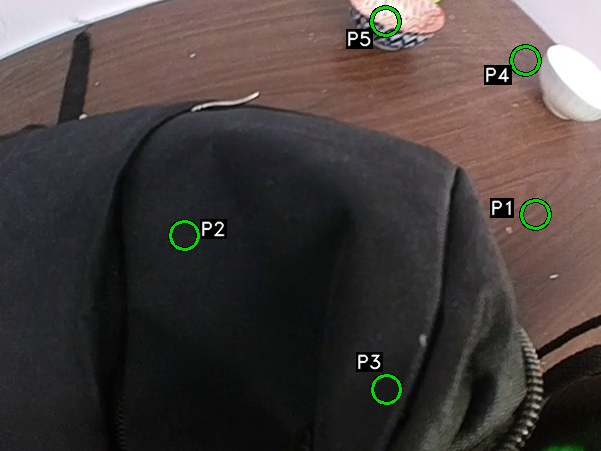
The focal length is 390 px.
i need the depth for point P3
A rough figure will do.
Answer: Relative to the camera, point P3 sits at a depth of 7 centimeters.
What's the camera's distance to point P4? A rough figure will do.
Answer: The camera sees point P4 at a depth of 49 centimeters.
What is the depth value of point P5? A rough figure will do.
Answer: Looking through the camera, point P5 is about 39 centimeters away.
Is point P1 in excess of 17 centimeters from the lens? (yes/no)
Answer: Yes
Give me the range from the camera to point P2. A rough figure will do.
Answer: The distance between the lens and point P2 is 11 centimeters.
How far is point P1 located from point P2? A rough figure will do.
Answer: A string stretched from point P1 to point P2 would measure 38 centimeters.
